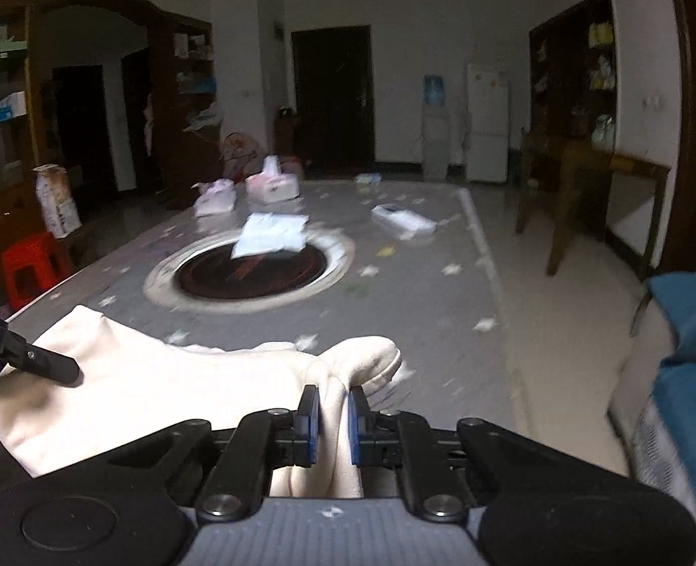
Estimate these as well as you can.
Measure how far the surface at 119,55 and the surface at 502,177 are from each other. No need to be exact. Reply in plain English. The Euclidean distance from the surface at 119,55 to the surface at 502,177 measures 5.18 m.
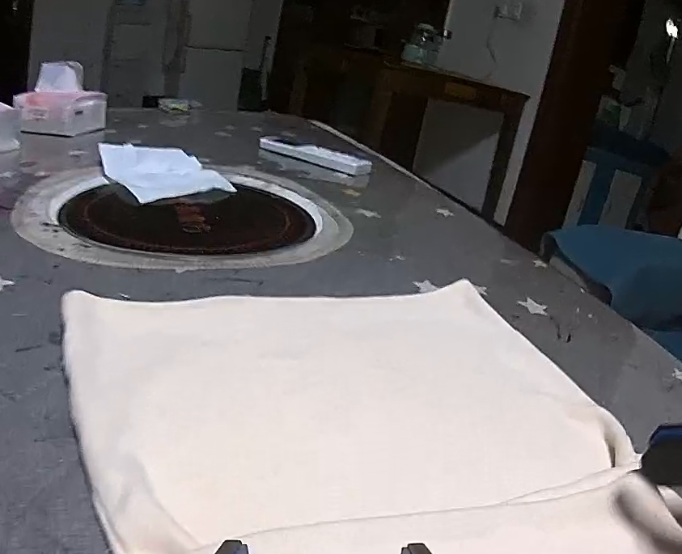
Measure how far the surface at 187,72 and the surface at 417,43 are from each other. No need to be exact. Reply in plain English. The Euclidean distance from the surface at 187,72 to the surface at 417,43 measures 2.15 m.
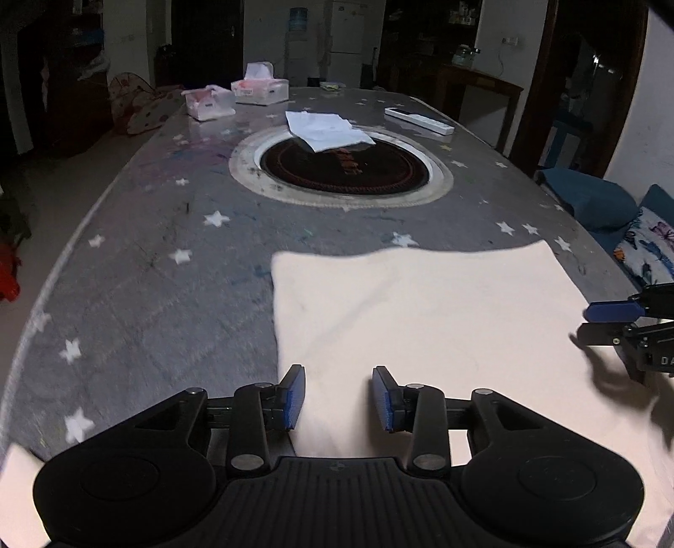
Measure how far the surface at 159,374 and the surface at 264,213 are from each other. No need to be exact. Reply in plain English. The Euclidean distance from the surface at 159,374 to the surface at 264,213 measures 0.19 m.
